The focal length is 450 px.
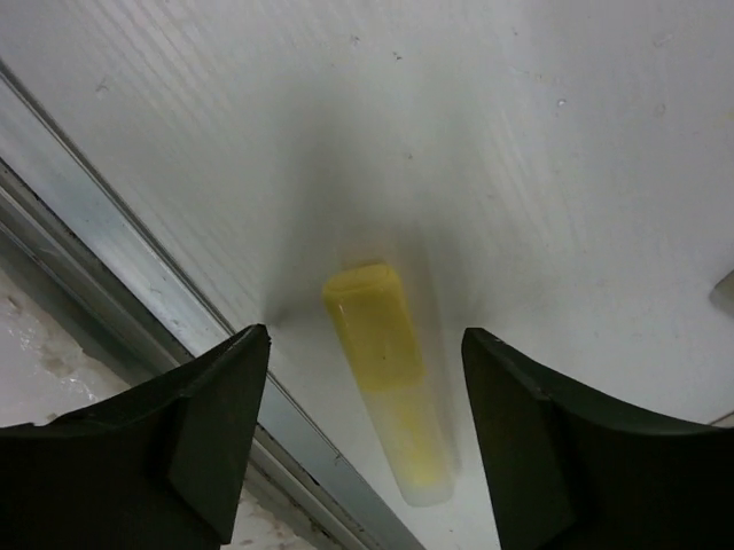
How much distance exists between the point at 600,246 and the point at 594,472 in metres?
0.095

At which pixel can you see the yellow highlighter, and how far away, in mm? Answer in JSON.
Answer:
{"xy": [384, 372], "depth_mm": 144}

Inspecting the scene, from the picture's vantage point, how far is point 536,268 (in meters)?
0.143

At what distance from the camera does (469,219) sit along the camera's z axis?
5.26 inches

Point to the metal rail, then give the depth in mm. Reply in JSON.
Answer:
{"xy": [103, 241], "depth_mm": 142}

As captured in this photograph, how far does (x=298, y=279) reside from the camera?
0.472ft

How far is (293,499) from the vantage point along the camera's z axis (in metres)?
0.218

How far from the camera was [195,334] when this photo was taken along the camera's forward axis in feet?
0.550

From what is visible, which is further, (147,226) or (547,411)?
(147,226)

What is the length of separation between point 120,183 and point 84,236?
1.08 inches

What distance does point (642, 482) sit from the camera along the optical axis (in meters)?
0.052

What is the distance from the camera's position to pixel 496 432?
10.9 cm

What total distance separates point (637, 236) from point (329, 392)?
116 millimetres

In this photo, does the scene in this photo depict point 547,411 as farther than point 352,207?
No

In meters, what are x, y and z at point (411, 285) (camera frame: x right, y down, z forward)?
(0.015, 0.004, 0.145)

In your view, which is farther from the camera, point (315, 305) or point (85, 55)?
point (315, 305)

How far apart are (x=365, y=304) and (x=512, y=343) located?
0.196 ft

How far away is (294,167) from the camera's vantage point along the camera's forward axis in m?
0.125

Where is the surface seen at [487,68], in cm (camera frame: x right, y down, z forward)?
(3.1, -5.1, 11.2)
